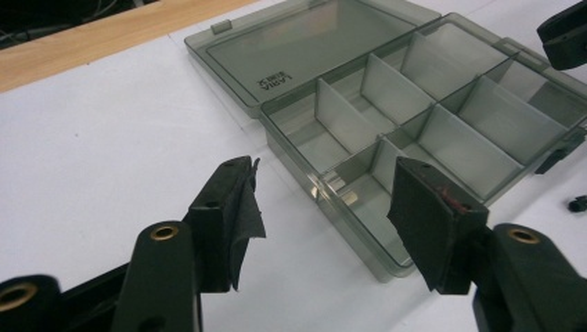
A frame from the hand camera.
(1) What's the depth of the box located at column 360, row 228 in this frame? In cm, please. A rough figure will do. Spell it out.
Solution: fifteen centimetres
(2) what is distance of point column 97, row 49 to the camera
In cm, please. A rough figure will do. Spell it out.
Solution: thirty-two centimetres
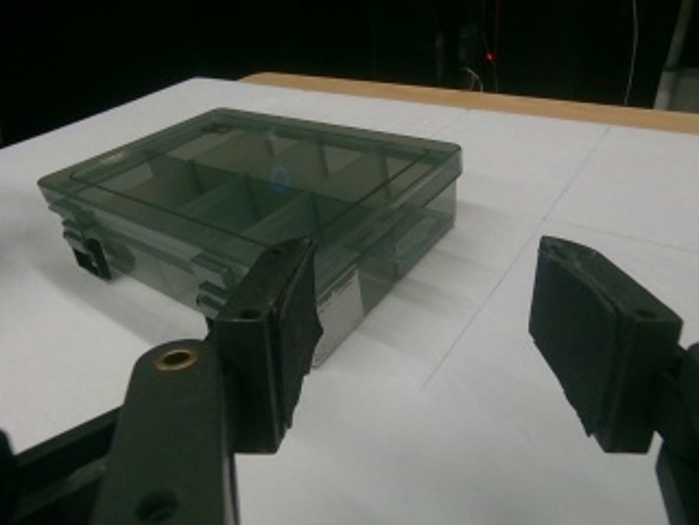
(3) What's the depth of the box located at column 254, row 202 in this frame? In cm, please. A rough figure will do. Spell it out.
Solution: twenty-seven centimetres
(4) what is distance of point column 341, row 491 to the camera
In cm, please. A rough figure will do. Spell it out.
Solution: fifteen centimetres
